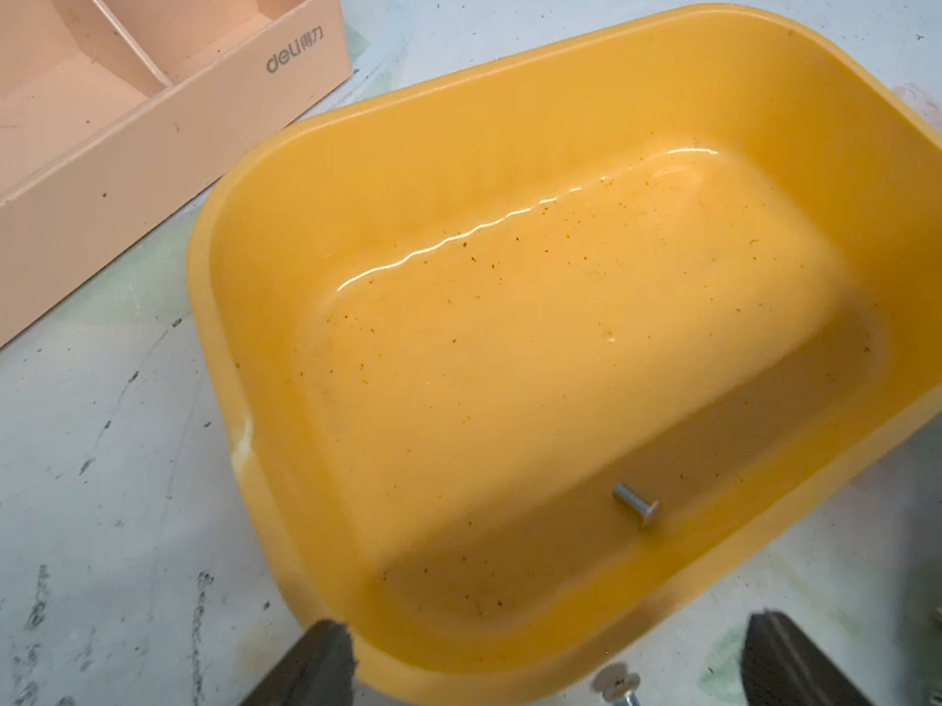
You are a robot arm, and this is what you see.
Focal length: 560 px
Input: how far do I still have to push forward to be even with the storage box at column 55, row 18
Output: About 17.2 cm, forward only.
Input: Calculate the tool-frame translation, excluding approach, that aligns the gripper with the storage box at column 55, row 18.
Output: Move 18.6 cm left and 8.1 cm up.
